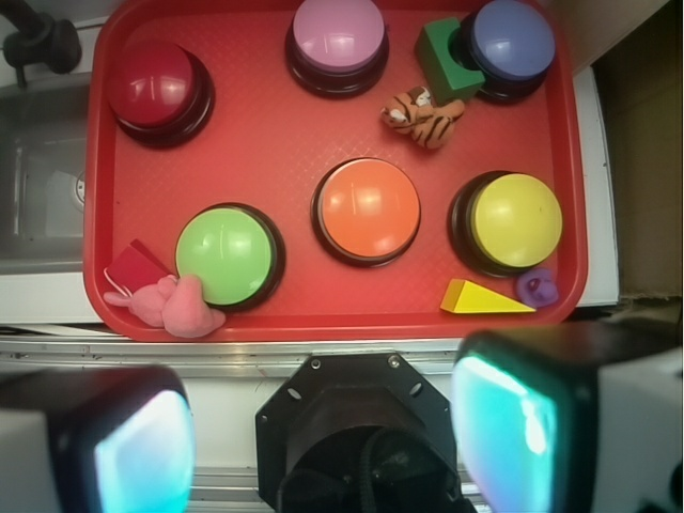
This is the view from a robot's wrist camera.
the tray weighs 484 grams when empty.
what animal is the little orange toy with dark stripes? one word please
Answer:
tiger
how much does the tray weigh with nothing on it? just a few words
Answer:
484 grams
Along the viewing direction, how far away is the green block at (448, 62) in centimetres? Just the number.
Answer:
26.8
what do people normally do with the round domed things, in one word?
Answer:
press
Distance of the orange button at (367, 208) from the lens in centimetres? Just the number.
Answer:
26.8
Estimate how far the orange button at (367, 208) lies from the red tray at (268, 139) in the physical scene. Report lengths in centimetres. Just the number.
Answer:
10.5
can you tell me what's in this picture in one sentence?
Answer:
a robot gripper is over a red tray holding six colorful push buttons, a few toy blocks and some small toys, with part of a sink at the left.
